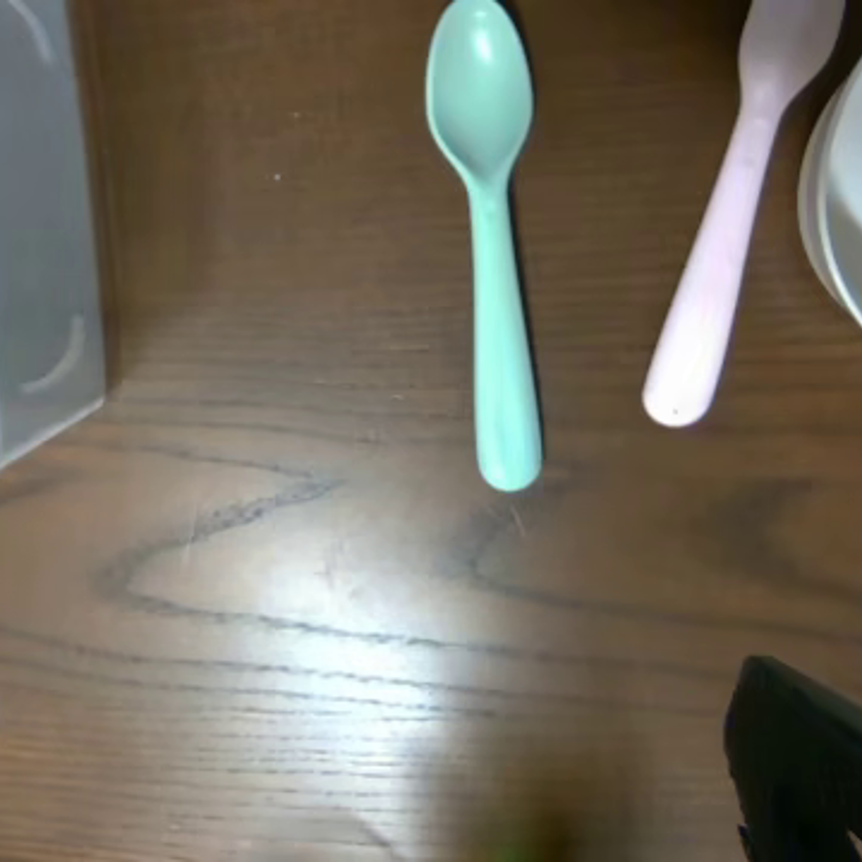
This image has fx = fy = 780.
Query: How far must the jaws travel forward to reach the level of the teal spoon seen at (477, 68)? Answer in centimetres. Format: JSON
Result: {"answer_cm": 19.2}
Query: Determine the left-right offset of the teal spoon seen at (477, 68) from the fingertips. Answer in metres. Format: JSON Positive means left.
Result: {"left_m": -0.040}
